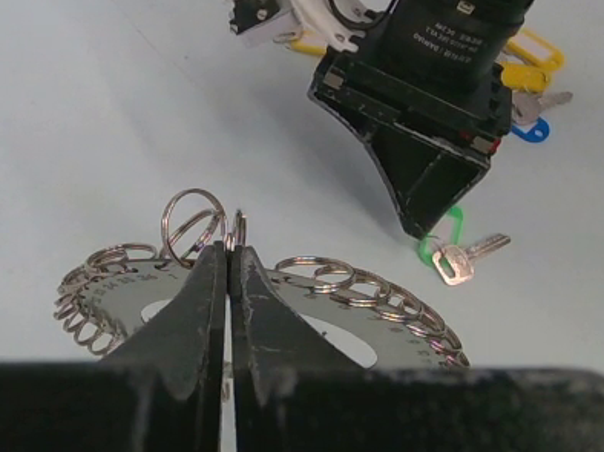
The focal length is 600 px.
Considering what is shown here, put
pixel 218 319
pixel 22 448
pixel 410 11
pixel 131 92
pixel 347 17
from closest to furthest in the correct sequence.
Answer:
pixel 22 448
pixel 218 319
pixel 410 11
pixel 347 17
pixel 131 92

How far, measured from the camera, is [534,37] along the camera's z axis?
1.547ft

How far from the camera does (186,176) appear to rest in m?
0.421

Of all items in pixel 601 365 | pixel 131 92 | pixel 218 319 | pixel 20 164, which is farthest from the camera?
pixel 131 92

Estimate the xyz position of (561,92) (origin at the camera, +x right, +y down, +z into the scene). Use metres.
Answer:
(0.188, -0.098, 0.452)

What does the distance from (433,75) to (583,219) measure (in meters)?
0.173

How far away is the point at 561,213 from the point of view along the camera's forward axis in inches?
16.05

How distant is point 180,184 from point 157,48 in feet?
0.443

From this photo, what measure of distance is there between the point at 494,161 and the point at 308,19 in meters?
0.189

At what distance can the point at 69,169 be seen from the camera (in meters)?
0.423

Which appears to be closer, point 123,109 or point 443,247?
point 443,247

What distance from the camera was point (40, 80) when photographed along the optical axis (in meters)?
0.462

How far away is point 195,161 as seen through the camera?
16.77 inches

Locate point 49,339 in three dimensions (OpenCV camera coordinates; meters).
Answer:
(-0.159, 0.072, 0.366)

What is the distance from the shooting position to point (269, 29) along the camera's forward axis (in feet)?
1.036

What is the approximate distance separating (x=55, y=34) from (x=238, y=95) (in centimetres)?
17.7

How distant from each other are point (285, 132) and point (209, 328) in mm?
354

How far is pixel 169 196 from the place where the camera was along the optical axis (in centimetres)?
41.3

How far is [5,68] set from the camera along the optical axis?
1.535 feet

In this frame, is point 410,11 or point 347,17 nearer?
point 410,11

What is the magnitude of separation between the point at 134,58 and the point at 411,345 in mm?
365

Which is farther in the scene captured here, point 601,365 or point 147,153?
point 147,153

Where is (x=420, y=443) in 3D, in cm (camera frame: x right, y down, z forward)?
(0.6, 1.2, 3.4)
